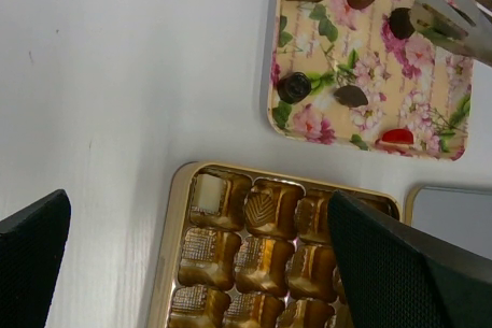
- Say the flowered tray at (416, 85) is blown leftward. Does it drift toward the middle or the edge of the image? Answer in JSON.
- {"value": "the middle"}
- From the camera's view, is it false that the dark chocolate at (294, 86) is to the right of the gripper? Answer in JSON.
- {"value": "no"}
